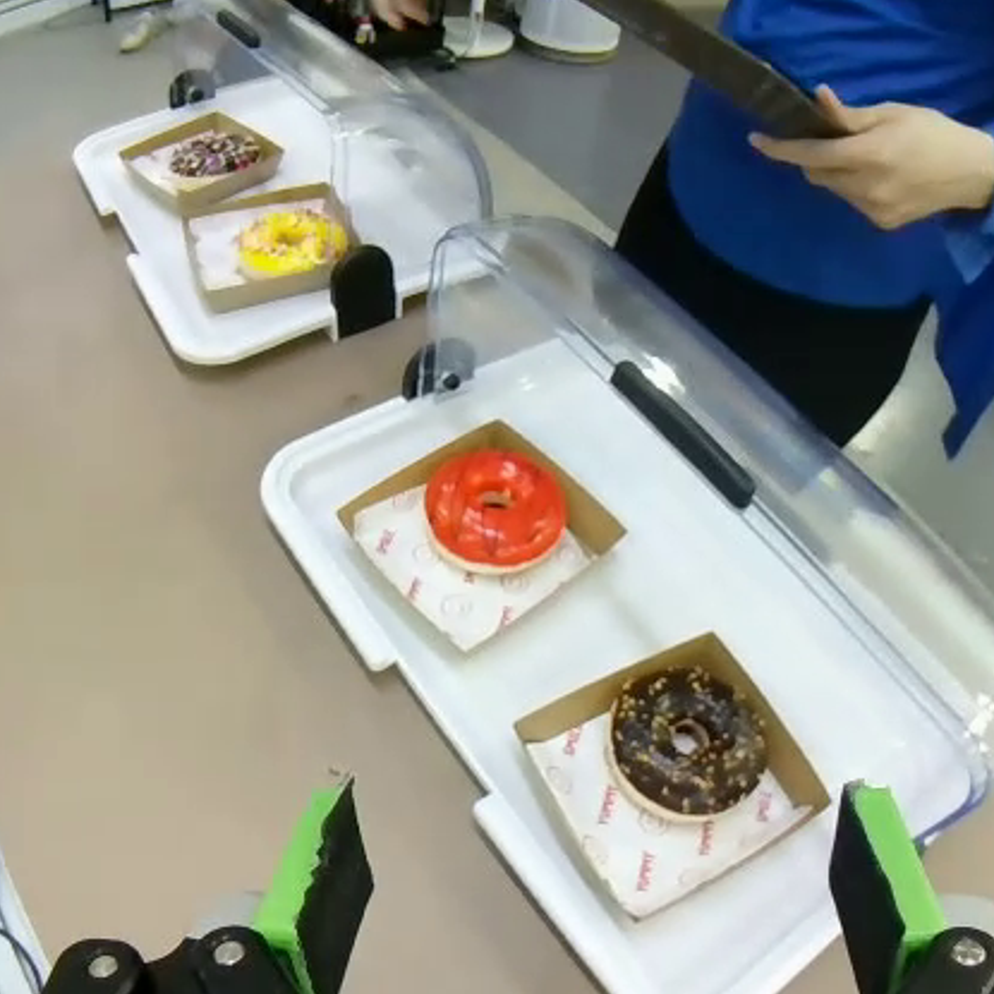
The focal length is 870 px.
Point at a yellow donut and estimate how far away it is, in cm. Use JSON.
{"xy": [288, 243], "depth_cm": 68.8}
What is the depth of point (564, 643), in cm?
54.0
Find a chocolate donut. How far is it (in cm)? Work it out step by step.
Location: (688, 738)
Edge pixels: (611, 742), (765, 742)
Apparent size = 765 - 611 = 154 px
Physical size: about 9.0 cm
Depth = focal length * physical size / apparent size = 870 * 9.0 / 154 = 50.8 cm
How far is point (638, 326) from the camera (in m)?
0.450
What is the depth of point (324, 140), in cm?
82.9
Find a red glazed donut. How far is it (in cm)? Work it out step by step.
Location: (497, 511)
Edge pixels: (427, 510), (564, 510)
Apparent size = 564 - 427 = 137 px
Physical size: about 8.8 cm
Depth = focal length * physical size / apparent size = 870 * 8.8 / 137 = 55.9 cm
